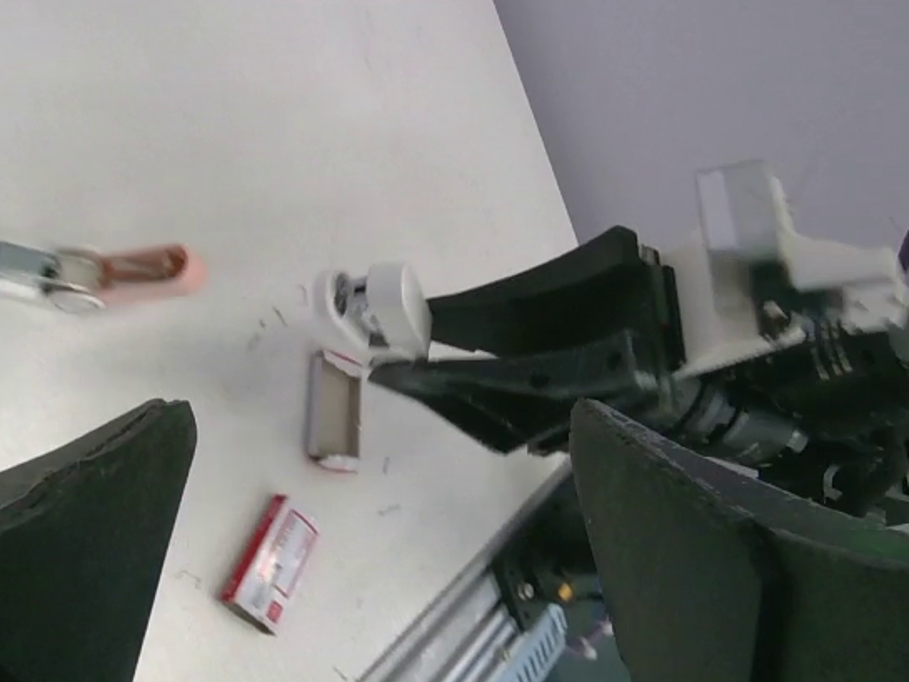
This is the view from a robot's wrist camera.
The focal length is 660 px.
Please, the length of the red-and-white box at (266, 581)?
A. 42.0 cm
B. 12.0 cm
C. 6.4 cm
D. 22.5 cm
C
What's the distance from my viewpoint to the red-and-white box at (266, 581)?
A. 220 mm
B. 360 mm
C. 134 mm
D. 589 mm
B
